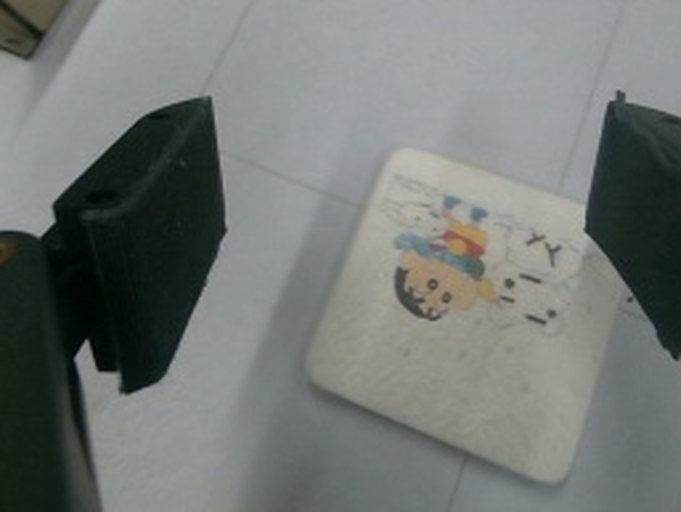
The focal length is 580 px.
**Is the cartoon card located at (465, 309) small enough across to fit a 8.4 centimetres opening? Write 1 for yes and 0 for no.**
1

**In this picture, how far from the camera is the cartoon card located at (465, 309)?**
4.8 inches, roughly.

